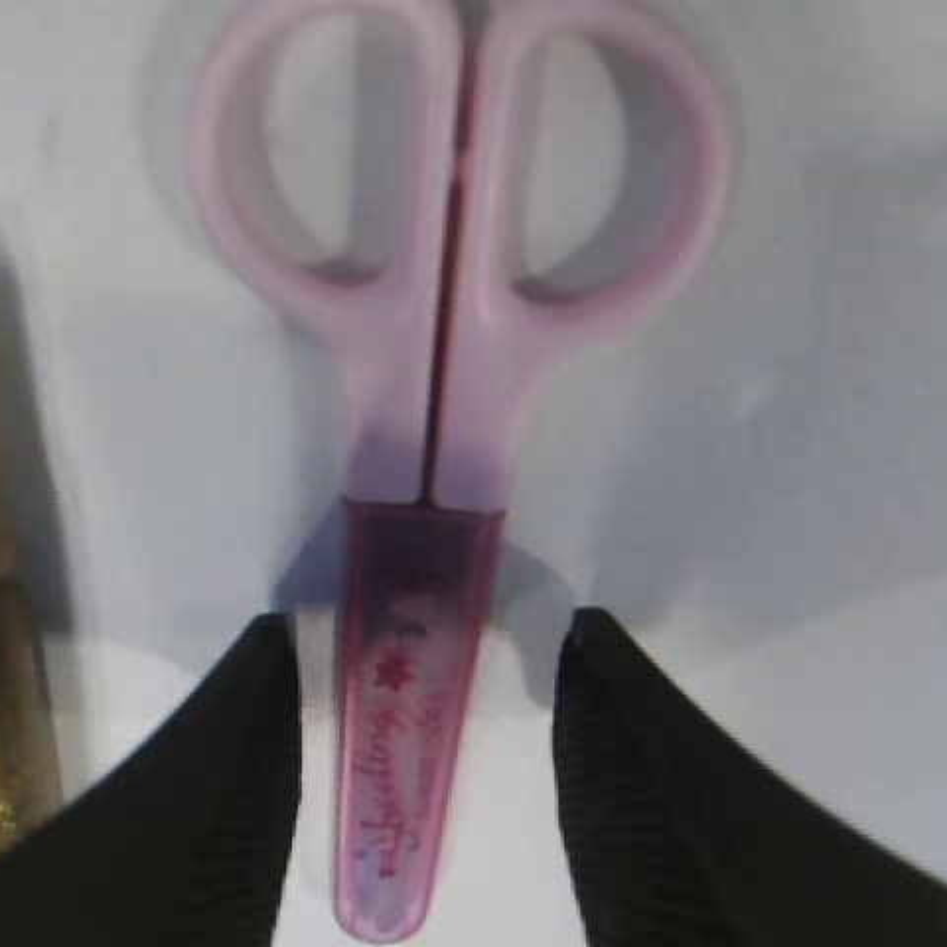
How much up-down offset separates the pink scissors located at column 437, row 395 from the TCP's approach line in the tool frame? 3.2 cm up
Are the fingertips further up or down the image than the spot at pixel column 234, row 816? up
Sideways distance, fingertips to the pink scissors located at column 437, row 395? 0.2 cm right
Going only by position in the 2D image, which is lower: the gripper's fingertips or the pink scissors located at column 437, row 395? the gripper's fingertips
